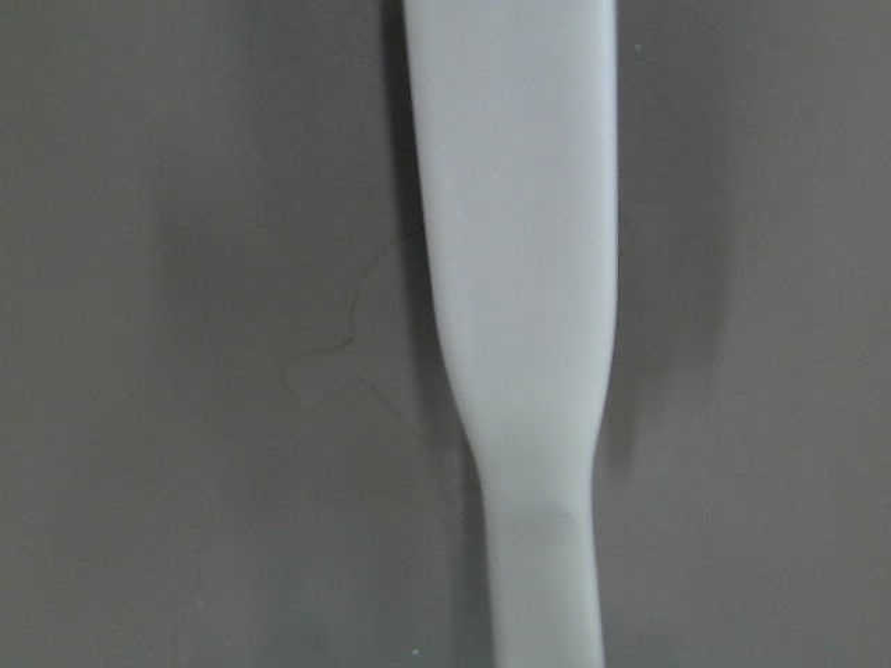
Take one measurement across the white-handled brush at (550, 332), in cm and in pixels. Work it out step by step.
Real size ~ 4.4 cm
Edges: (441, 334), (613, 332)
Size in the image = sqrt((613 - 441)**2 + (334 - 332)**2) = 172 px
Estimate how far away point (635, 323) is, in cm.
19.1
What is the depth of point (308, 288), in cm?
18.5
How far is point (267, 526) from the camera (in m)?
0.203
